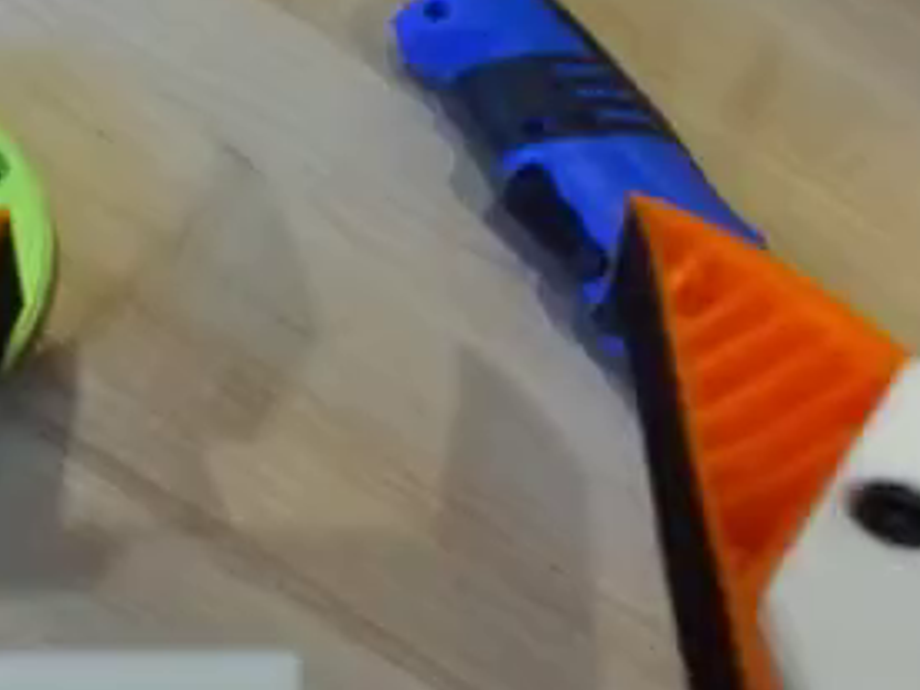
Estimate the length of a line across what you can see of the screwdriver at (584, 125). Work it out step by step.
Actual size: about 4.6 cm
Edge pixels: (495, 193), (633, 88)
Apparent size = sqrt((633 - 495)^2 + (193 - 88)^2) = 173 px
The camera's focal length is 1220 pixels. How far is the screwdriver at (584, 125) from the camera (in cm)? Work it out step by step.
Depth = focal length * actual size / apparent size = 1220 * 4.6 / 173 = 32.4 cm
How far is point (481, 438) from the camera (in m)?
0.331
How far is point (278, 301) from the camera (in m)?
0.328
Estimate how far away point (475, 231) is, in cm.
34.7
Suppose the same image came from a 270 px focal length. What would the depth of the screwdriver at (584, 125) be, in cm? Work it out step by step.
Depth = focal length * actual size / apparent size = 270 * 4.6 / 173 = 7.2 cm
